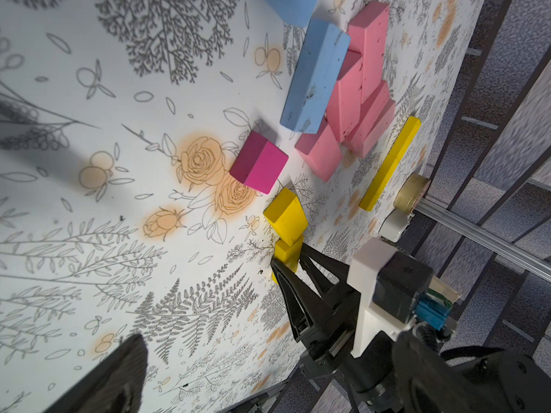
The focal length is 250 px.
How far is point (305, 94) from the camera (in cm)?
15.7
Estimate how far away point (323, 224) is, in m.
0.343
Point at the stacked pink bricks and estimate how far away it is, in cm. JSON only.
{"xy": [352, 101], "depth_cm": 20.4}
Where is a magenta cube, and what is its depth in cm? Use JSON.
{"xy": [258, 161], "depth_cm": 15.4}
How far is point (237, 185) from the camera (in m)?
0.175
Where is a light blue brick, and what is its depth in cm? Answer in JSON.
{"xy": [315, 78], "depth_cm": 15.5}
